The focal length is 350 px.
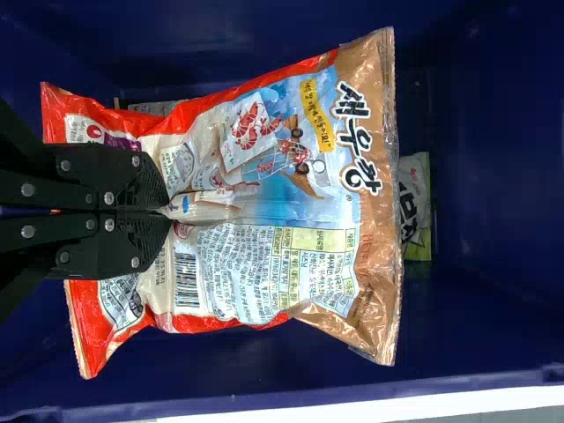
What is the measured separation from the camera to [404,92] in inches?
10.22

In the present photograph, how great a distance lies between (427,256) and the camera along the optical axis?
259 mm

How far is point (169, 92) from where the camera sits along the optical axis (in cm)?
25.8

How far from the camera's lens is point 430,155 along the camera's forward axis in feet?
0.858

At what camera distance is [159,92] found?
258 mm
